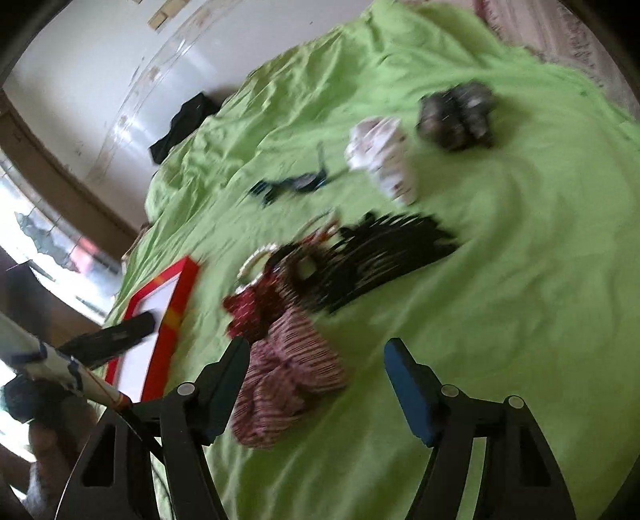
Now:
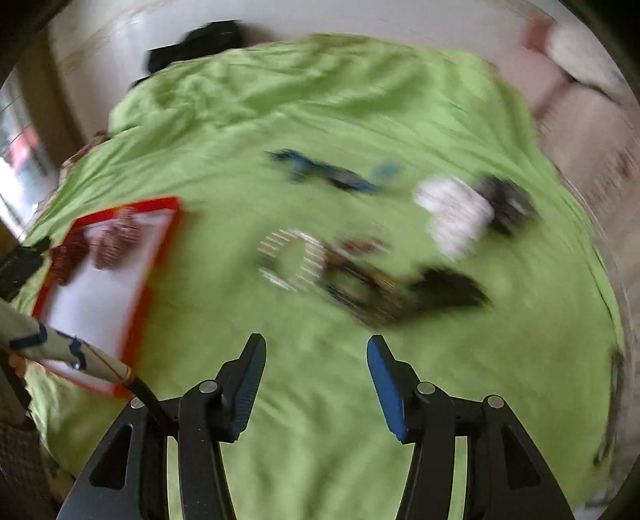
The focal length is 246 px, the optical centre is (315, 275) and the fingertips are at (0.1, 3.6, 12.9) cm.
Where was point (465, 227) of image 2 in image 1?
[379, 162]
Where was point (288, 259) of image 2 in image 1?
[255, 273]
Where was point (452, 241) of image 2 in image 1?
[388, 186]
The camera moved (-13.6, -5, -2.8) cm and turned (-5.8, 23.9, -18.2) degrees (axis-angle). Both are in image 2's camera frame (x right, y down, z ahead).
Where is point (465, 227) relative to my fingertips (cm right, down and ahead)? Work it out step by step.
Match in image 1: (379, 162)
Lens distortion: too large to triangulate
Estimated depth ~ 19.6 cm
Right of the camera ~ 14.0 cm
Down from the camera ~ -4.5 cm
Offset = (right, down, depth) - fingertips = (14.0, -4.5, 19.6) - (0.1, 3.6, 12.9) = (13.9, -8.1, 6.7) cm
Is that point where the fingertips would close? no
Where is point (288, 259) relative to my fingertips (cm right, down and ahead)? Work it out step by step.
Match in image 1: (255, 273)
Lens distortion: small
Corrected for the turn = (255, 273) rotated by (5.8, -23.9, 18.2) degrees = (135, 203)
Shift in x = 135 - 288 = -153 px
Pixels from centre = 135 - 315 = -180 px
Depth = (focal length * move right - pixels from centre * move ahead) / shift = (246 * (-13.6) - (-180) * (-2.8)) / (-153) = (-3345.6 - 504) / (-153) = -3849.6 / (-153) = 25.2 cm
Right of the camera = (x - centre x) * depth / focal length = (288 - 315) * 25.2 / 246 = -2.8 cm
Down from the camera = (y - centre y) * depth / focal length = (259 - 275) * 25.2 / 246 = -1.6 cm
Offset = (right, down, depth) - fingertips = (-2.8, -1.6, 25.2) - (0.1, 3.6, 12.9) = (-2.9, -5.2, 12.3) cm
Is that point where the fingertips would close? no
